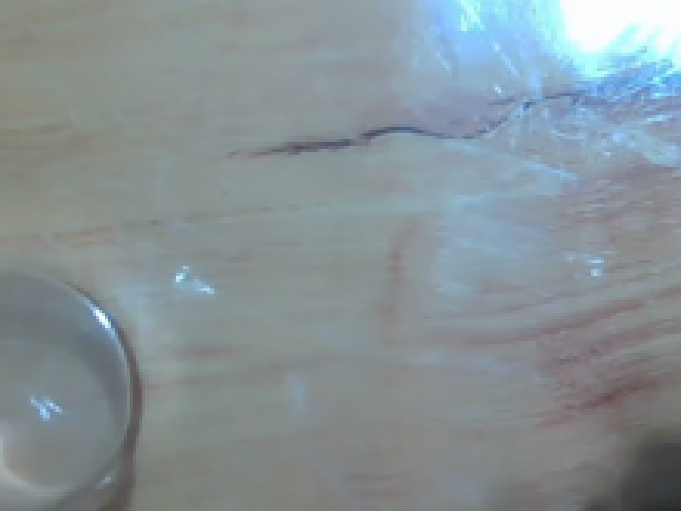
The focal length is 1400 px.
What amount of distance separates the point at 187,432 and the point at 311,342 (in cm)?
4.7

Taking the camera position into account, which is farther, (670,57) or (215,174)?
(215,174)

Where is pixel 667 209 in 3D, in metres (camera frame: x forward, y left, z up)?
(0.417, -0.098, 0.014)

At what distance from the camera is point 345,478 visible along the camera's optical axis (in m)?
0.442

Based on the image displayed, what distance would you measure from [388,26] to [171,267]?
0.326 ft

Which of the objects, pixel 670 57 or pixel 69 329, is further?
pixel 69 329

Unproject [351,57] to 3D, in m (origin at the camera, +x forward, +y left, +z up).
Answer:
(0.433, -0.003, 0.060)

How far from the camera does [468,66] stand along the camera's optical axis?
426mm

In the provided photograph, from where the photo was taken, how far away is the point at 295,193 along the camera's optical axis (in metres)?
0.439

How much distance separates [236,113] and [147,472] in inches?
4.47

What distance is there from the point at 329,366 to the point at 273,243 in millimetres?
42

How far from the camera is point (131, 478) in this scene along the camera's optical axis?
17.89 inches

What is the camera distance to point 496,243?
428mm

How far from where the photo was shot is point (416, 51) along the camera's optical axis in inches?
16.87

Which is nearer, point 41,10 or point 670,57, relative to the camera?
point 670,57

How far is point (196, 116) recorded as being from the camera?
0.443 metres

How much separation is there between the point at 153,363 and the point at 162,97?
0.268ft

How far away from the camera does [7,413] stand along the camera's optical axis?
1.507 ft

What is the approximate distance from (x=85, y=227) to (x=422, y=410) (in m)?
0.117

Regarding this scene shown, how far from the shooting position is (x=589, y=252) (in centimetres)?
42.2

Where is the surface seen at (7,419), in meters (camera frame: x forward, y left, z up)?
(0.460, 0.099, -0.050)
